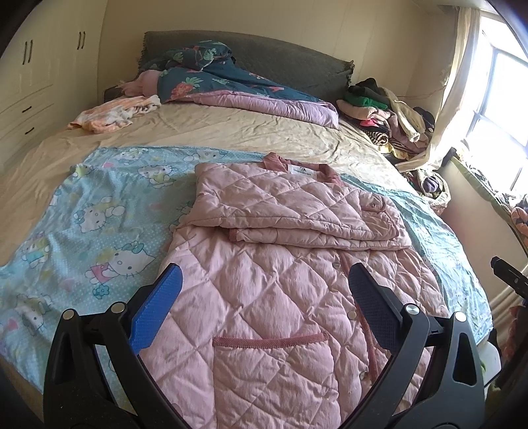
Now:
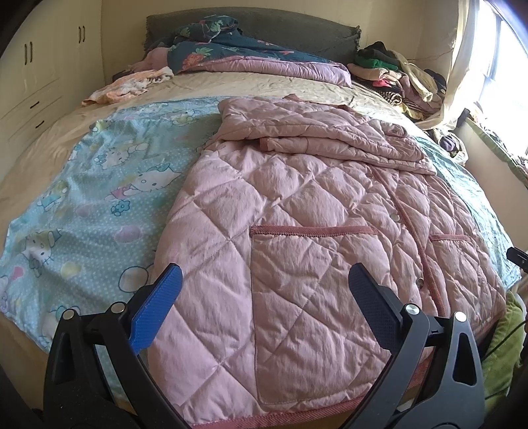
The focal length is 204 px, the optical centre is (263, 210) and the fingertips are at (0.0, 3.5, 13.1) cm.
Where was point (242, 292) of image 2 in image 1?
[207, 389]
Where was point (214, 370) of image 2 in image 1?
out of view
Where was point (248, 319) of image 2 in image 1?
[211, 407]
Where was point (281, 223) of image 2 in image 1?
[240, 336]
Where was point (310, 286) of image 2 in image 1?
[258, 388]
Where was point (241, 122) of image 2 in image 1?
[212, 208]
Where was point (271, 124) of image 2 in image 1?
[241, 215]
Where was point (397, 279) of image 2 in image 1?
[339, 378]
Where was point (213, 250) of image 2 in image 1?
[183, 357]
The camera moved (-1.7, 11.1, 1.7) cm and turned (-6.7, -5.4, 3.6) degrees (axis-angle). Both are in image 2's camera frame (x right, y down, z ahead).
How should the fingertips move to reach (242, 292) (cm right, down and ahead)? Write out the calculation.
In image 1: (207, 389)
Lens distortion: too large to triangulate
Estimated depth ≈ 15.6 cm
Right of the camera ≈ -1.7 cm
Down from the camera ≈ 6.7 cm
From the fingertips = (right, down, depth) - fingertips = (-1.7, 6.7, 15.6) - (0.0, 3.5, 13.1) = (-1.7, 3.2, 2.5) cm
Between the fingers? no
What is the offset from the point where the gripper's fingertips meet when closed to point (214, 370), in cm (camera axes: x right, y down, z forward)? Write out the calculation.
In image 1: out of view, so can't triangulate
Estimated depth ≈ 11.0 cm
Right of the camera ≈ -3.5 cm
Down from the camera ≈ 11.6 cm
From the fingertips = (right, down, depth) - fingertips = (-3.5, 11.6, 11.0) - (0.0, 3.5, 13.1) = (-3.5, 8.1, -2.1) cm
Between the fingers? no
